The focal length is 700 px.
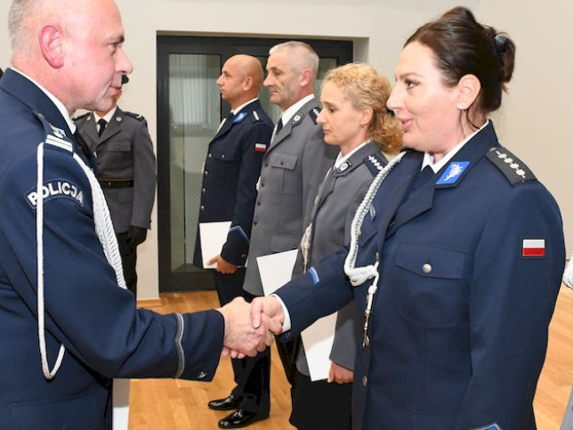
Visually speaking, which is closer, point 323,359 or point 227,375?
point 323,359

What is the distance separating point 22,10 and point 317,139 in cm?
175

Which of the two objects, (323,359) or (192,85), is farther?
(192,85)

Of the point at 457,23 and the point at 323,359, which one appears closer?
the point at 457,23

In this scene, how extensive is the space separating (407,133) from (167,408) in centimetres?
260

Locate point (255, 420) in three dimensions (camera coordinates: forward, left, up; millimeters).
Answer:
(3605, 157, -1057)

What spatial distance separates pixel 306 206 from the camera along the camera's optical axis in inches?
116

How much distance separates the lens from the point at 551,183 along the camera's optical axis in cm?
510

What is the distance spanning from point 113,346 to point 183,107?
469cm

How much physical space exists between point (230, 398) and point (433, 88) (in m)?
2.63

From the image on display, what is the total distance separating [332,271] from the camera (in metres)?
2.01

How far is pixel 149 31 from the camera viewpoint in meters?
5.39

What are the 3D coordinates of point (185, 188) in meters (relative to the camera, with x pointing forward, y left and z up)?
(5.98, 0.86, 0.23)

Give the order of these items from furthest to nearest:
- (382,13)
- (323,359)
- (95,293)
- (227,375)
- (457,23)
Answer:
(382,13) > (227,375) > (323,359) > (457,23) > (95,293)

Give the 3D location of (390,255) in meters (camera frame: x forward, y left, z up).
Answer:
(1.59, -0.24, -0.09)

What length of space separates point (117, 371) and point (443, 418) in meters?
0.68

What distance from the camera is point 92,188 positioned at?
1386 mm

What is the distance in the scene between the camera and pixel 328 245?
7.90 feet

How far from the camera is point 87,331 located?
1.34m

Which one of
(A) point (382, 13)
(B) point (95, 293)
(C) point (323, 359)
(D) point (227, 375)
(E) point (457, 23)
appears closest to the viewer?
(B) point (95, 293)

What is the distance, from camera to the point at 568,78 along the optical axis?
4.93m

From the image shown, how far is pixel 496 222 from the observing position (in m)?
1.42

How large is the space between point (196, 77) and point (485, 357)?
4.86 metres
